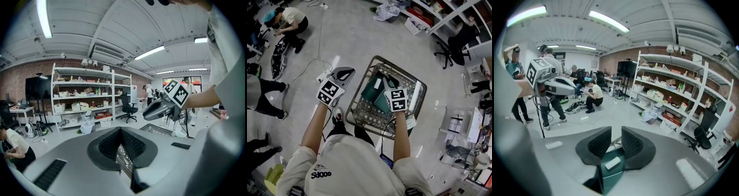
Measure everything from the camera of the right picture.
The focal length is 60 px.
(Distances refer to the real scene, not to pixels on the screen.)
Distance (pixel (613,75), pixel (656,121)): 9.8 ft
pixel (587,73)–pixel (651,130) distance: 18.1 ft
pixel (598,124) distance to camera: 4.0 ft
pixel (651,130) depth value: 4.0 ft
